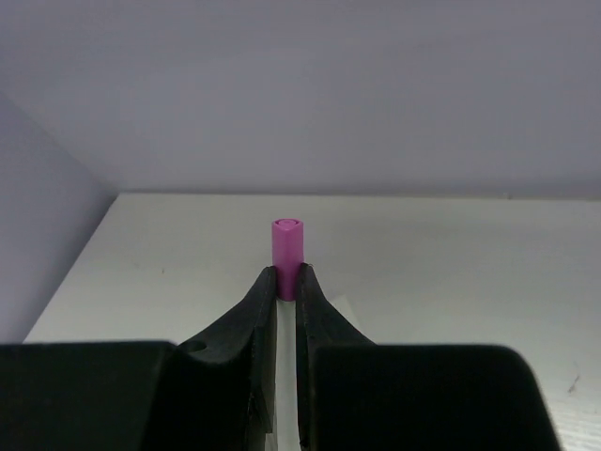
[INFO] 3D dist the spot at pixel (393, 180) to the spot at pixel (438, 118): 103 millimeters
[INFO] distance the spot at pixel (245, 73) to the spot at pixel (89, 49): 180 millimeters
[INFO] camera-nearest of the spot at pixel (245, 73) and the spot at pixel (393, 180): the spot at pixel (245, 73)
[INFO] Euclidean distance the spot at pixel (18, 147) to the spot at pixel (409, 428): 658 millimeters
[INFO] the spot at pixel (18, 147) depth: 523 millimeters
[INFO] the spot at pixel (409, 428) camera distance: 29 millimeters
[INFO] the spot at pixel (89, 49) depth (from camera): 398 millimeters
